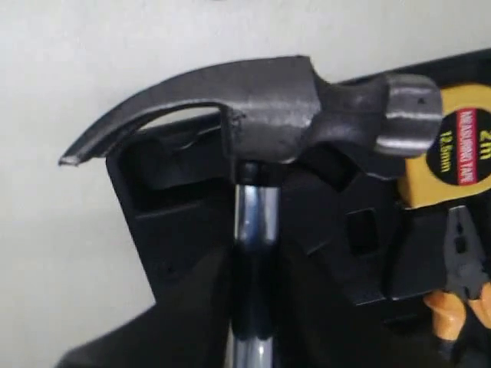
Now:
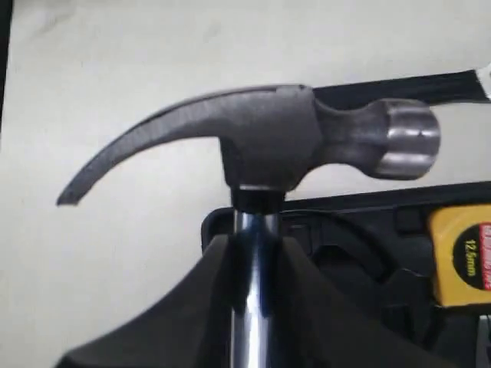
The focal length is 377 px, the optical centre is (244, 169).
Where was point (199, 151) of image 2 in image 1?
[101, 82]
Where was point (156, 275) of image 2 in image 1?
[79, 242]
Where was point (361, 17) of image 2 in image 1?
out of view
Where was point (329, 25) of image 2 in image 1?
out of view
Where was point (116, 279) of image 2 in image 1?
[29, 254]
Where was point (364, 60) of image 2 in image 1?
out of view
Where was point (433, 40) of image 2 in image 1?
out of view
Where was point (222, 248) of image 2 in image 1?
on the gripper
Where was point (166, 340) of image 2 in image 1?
on the gripper
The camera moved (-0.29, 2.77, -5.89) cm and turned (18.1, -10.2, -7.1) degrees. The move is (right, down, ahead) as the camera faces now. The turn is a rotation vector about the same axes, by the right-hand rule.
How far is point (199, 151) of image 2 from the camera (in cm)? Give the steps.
Match in image 1: (101, 82)
Lens distortion: small
Corrected for the turn = (101, 82) rotated by (-18.1, 10.2, 7.1) degrees = (180, 192)
Disparity in y = 192 − 151 = 41 px
Pixels from centre = 192 − 169 = 23 px
Depth = (focal length × move down − pixels from centre × move ahead) / disparity = (377 × 2.77 − 23 × (-5.89)) / 41 = (1044.29 − (-135.47)) / 41 = 1179.76 / 41 = 28.8 cm
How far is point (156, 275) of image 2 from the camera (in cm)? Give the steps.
Match in image 1: (79, 242)
Lens distortion: small
Corrected for the turn = (79, 242) rotated by (-18.1, 10.2, 7.1) degrees = (126, 350)
Disparity in y = 350 − 275 = 75 px
Pixels from centre = 350 − 169 = 181 px
Depth = (focal length × move down − pixels from centre × move ahead) / disparity = (377 × 2.77 − 181 × (-5.89)) / 75 = (1044.29 − (-1066.09)) / 75 = 2110.38 / 75 = 28.1 cm
